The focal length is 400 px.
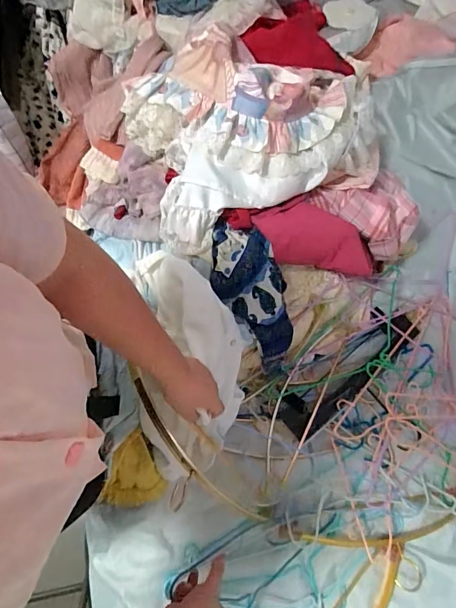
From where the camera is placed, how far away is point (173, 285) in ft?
2.238

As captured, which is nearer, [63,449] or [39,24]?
[63,449]

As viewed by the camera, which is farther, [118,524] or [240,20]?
[240,20]

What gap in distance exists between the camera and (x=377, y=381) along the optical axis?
0.801m

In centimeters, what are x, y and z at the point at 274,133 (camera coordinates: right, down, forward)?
(8.3, -30.7, 72.2)

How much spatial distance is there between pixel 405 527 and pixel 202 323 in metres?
0.514

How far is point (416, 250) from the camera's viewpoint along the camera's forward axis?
886mm

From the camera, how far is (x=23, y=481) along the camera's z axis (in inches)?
9.44

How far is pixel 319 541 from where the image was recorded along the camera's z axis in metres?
0.686

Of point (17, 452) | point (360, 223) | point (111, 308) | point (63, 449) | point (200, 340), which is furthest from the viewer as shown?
point (360, 223)

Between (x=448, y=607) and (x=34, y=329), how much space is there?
793 mm

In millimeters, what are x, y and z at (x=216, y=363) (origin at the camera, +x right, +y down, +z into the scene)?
(-19, 99, 660)

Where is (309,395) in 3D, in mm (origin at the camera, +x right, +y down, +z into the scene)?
(162, 182, 784)

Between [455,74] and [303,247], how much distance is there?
65.7 cm

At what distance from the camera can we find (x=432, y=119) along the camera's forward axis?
1.015m

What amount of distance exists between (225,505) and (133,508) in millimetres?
167

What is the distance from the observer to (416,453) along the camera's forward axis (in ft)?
2.395

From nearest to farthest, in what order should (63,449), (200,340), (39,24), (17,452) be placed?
(17,452)
(63,449)
(200,340)
(39,24)

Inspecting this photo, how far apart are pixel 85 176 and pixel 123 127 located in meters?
0.146

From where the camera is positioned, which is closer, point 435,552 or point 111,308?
point 111,308

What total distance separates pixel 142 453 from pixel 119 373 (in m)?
0.146

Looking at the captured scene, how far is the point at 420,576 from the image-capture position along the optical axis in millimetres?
654

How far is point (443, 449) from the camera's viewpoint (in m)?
0.724
